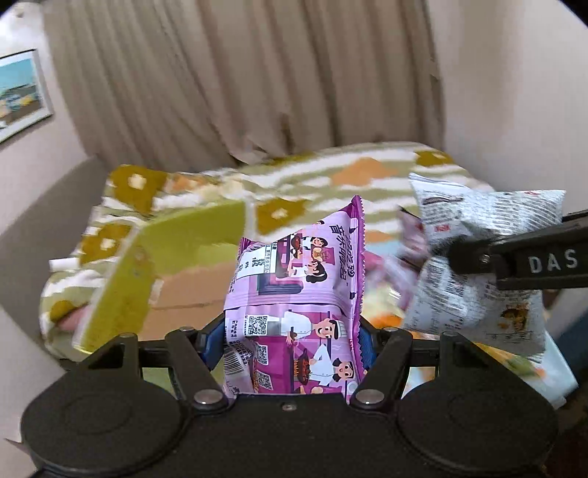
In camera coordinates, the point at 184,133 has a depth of 135 centimeters.
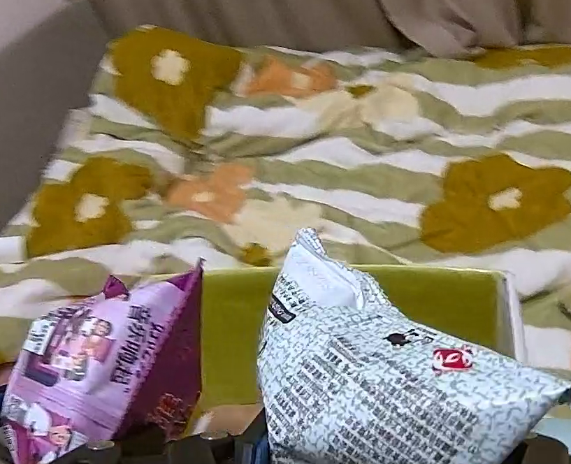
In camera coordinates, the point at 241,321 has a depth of 34 centimeters.
